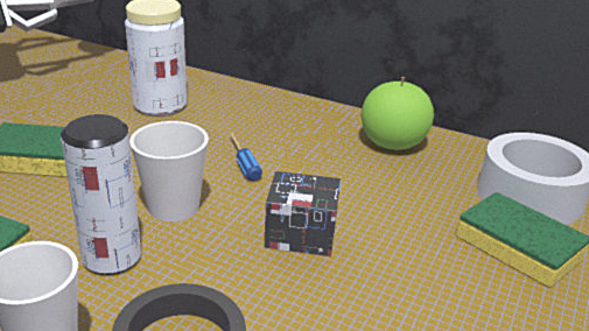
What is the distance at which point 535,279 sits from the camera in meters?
0.565

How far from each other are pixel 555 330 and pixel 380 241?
6.47 inches

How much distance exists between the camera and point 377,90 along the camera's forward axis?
73.2 centimetres

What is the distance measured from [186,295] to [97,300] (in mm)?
81

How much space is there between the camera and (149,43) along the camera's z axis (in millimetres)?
745

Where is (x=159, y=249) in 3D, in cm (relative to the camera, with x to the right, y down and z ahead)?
(-12.5, 7.8, 57.1)

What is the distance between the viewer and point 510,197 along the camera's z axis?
0.638 metres

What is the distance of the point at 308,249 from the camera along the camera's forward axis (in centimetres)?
57.6

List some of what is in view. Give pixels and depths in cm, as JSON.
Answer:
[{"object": "can", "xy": [102, 191], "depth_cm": 48.9}, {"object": "jar", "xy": [156, 55], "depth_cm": 75.3}, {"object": "screwdriver", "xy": [247, 162], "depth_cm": 67.8}, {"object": "sponge", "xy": [523, 238], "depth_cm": 57.6}]

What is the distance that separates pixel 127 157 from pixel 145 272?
11.1cm

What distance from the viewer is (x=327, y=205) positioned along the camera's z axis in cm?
55.6

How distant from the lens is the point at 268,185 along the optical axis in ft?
2.210

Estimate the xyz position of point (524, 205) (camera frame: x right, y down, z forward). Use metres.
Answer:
(0.220, 0.039, 0.621)

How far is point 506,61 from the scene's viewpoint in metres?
0.931

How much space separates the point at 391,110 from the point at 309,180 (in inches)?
6.61
